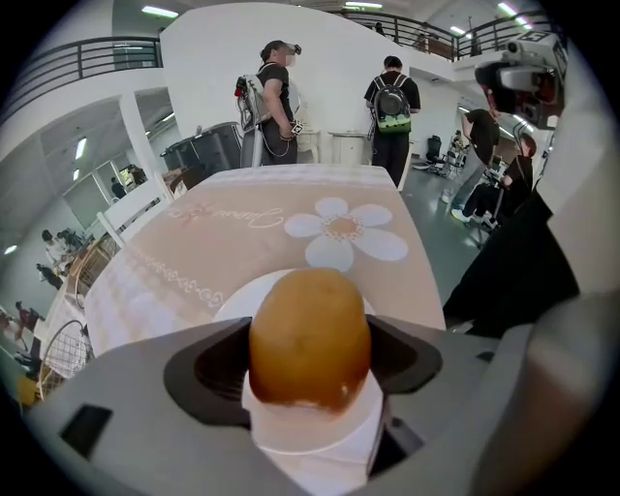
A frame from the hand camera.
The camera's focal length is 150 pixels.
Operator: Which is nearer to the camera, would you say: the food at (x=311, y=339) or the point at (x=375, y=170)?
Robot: The food at (x=311, y=339) is in front.
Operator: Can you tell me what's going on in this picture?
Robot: A gripper holds a rounded brown object over a table with a flower-patterned cloth, in a large indoor space with several people in the background.
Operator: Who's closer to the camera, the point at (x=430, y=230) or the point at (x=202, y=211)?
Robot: The point at (x=202, y=211) is nearer the lens.
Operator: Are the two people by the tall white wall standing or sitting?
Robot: Standing
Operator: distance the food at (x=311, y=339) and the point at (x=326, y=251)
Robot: Approximately 5.0 inches.
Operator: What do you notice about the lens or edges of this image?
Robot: It has a strong wide-angle, fisheye look, with curved distortion and dark corners.
